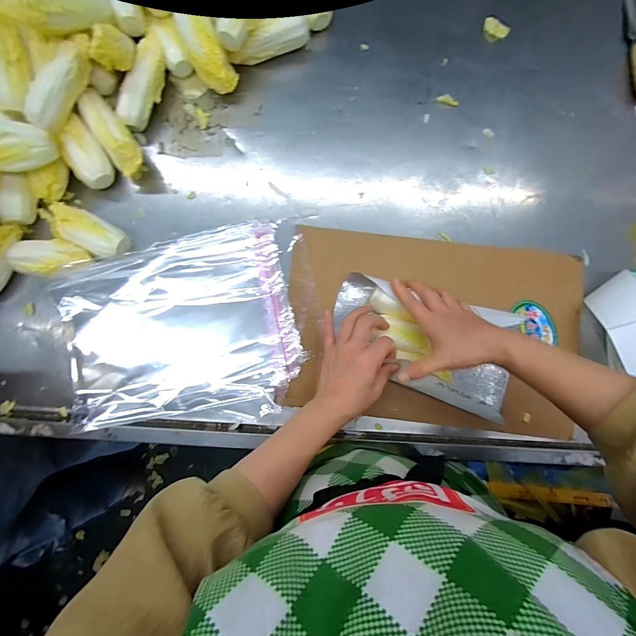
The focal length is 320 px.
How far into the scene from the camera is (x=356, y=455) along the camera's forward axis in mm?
368

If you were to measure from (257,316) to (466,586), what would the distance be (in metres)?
0.39

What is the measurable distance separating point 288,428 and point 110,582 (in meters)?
0.18

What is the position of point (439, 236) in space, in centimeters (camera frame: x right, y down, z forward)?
(18.3, -12.2, 48.4)

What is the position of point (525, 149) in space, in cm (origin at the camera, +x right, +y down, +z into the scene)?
(32.4, -26.2, 50.3)

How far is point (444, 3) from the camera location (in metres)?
0.52

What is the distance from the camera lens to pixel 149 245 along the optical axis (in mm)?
484

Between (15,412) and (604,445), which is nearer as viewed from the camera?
(604,445)

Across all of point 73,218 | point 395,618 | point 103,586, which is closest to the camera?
point 395,618

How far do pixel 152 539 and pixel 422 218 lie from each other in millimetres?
493

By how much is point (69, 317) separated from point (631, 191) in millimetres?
860

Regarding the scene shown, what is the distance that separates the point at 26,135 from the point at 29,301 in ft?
0.74

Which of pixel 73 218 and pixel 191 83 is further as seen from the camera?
pixel 191 83

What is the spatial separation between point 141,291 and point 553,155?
66.6 cm

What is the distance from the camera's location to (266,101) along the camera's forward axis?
1.660ft

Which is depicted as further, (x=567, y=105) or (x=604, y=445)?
(x=567, y=105)

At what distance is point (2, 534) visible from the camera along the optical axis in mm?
567

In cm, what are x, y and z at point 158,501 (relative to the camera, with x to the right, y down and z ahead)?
(-13.6, 15.6, 27.4)

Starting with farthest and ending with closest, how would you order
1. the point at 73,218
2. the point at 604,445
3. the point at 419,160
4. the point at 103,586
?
the point at 419,160 > the point at 73,218 > the point at 604,445 > the point at 103,586

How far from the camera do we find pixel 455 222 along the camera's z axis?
49.1 centimetres

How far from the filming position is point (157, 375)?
47.3cm

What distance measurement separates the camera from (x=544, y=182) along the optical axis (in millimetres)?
504

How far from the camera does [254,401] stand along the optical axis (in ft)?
1.50
